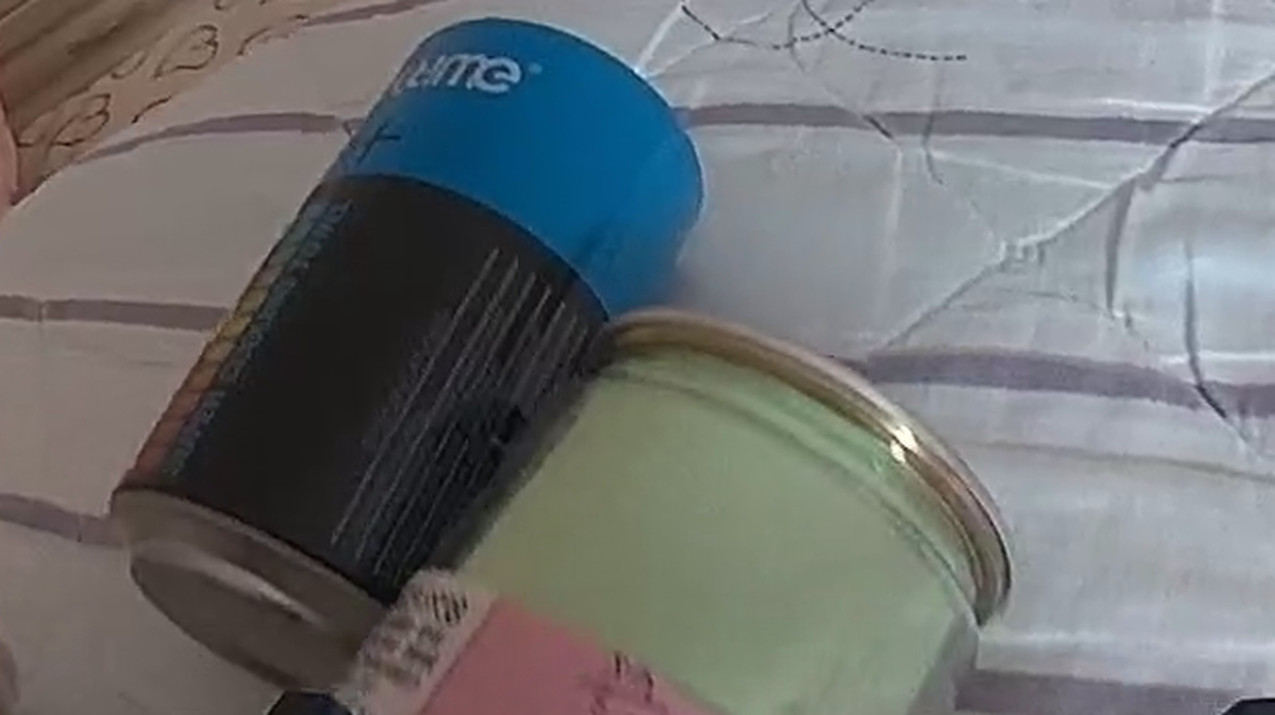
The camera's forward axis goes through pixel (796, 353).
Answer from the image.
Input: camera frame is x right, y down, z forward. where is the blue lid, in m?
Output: -0.038, -0.037, 0.207
